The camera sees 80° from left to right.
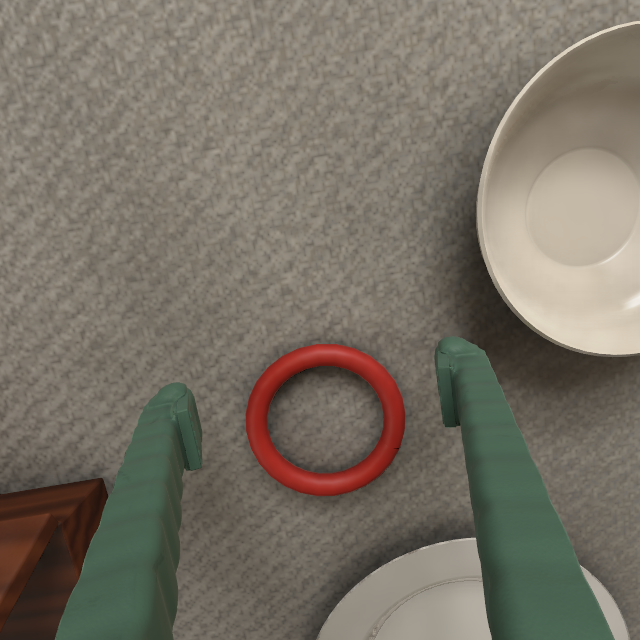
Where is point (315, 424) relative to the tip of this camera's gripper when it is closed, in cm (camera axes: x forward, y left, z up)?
(5.4, 0.2, -3.5)

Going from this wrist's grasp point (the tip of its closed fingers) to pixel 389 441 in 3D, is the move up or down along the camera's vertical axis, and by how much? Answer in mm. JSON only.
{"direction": "down", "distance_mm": 44}

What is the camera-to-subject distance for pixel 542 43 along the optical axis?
243mm

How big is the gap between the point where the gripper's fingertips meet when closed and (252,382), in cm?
6.7

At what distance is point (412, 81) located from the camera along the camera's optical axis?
0.803 ft

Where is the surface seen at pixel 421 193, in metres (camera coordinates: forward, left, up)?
(0.257, -0.068, 0.085)

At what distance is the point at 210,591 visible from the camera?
1.006 feet

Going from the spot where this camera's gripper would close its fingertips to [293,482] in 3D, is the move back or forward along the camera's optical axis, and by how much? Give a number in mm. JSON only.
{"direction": "forward", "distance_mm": 45}

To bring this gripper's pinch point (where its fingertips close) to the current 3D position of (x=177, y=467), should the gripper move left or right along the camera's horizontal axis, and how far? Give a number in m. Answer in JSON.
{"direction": "left", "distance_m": 0.059}

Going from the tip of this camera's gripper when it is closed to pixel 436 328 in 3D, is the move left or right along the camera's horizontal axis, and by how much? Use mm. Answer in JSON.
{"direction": "right", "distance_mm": 85}

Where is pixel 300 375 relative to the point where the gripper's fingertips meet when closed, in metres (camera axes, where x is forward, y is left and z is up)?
(0.047, 0.012, 0.003)

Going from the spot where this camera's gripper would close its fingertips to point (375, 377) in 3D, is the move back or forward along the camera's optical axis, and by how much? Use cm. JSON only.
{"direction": "forward", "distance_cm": 3.3}

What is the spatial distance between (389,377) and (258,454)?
108 mm

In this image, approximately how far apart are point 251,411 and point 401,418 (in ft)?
0.346

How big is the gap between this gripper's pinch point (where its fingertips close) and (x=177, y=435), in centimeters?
8.2

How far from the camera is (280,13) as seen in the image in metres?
0.236

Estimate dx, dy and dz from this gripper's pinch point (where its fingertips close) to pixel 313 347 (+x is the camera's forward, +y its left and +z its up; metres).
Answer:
(0.032, 0.003, 0.024)

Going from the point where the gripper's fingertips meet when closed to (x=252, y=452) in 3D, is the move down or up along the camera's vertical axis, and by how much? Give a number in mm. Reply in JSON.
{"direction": "down", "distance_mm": 57}

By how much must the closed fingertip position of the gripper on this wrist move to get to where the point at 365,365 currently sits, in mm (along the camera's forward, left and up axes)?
(31, -33, 12)

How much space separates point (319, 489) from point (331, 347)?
10.5cm
